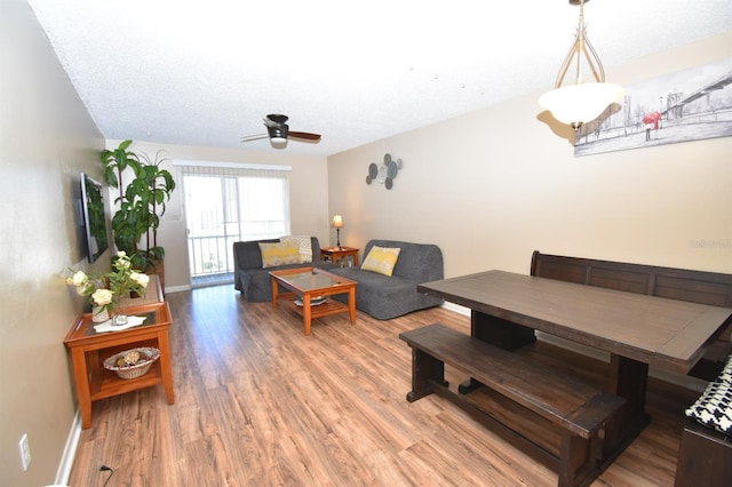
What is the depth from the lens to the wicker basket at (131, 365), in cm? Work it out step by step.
Edges: (103, 367), (159, 353)
Physical size across the view ≈ 38.9 cm
Size in pixels = √((159 - 103)² + (367 - 353)²) = 58 px
Focal length ≈ 330 px
Depth = focal length × physical size / size in pixels = 330 × 38.9 / 58 = 221.3 cm
